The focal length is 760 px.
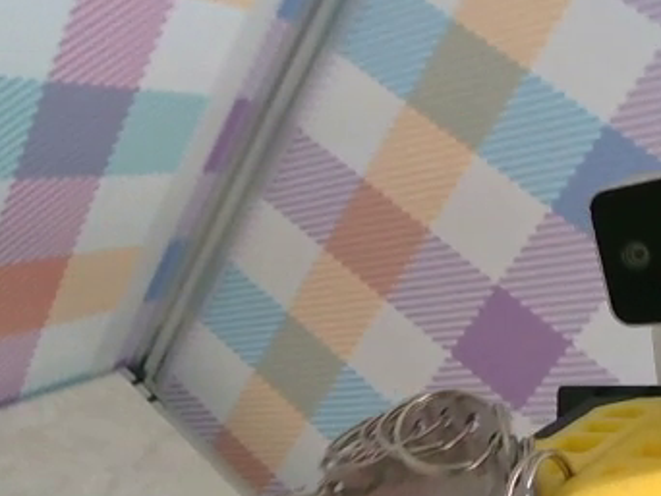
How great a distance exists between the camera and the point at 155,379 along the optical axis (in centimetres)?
93.7

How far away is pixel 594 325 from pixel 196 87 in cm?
42.0

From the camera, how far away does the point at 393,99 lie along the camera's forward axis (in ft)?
2.438

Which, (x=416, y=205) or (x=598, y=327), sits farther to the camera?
(x=416, y=205)

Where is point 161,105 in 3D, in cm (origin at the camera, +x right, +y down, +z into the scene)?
(-14.7, -12.6, 70.1)

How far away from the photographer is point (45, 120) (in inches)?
24.24

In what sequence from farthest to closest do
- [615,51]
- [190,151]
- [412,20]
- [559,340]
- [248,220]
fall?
[248,220] > [190,151] > [412,20] > [559,340] > [615,51]

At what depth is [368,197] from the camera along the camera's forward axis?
771 millimetres

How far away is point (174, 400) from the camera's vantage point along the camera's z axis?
951 millimetres

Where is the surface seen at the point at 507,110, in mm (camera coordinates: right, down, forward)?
(160, -123, 680)

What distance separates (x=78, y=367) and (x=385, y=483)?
0.779m

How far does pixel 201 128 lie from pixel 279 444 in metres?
0.366

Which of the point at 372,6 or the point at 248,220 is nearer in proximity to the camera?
the point at 372,6

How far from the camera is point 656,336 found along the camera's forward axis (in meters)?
0.213

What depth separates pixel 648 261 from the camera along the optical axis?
20.4cm

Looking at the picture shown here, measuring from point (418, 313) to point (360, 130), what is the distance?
192 millimetres

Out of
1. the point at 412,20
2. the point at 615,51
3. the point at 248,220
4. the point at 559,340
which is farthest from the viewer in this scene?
the point at 248,220

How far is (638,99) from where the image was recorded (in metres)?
0.616

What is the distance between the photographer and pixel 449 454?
0.454ft

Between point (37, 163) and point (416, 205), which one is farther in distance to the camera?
point (416, 205)

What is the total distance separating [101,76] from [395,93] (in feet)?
0.877

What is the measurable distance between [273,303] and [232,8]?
1.043ft

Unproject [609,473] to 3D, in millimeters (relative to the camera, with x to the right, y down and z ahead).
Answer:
(54, 43, 139)
